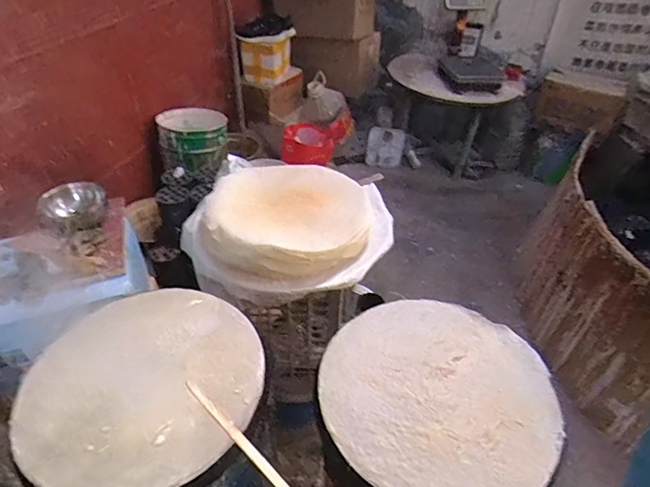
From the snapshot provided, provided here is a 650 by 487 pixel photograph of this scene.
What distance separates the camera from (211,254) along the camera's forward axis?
99.1cm

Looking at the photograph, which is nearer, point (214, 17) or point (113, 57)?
point (113, 57)

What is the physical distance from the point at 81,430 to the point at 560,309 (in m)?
1.75

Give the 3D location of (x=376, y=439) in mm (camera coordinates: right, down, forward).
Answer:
(78, 294, 661)

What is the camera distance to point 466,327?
0.83m

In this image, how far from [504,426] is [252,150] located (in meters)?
2.28

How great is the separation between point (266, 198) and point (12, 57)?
96.7cm

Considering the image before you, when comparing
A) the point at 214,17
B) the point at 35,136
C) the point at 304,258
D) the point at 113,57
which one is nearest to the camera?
the point at 304,258

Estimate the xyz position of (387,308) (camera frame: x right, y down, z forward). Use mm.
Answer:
(123, 128, 872)

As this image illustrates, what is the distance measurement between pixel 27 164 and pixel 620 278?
6.529 feet

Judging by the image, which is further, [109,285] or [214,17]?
[214,17]

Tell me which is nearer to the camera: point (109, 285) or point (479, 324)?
point (479, 324)

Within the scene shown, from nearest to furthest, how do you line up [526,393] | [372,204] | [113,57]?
[526,393] → [372,204] → [113,57]

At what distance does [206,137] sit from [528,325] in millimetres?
1721

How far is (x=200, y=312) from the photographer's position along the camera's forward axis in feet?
2.73

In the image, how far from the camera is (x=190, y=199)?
139.1 cm

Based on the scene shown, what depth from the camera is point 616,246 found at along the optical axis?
63.12 inches

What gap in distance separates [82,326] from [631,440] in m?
1.78

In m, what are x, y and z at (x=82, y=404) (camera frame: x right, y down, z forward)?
(-0.383, 0.255, 0.696)

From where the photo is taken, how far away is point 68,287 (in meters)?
0.96

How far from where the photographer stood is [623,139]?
2328 millimetres

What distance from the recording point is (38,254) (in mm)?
962

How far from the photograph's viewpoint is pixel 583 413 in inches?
63.41
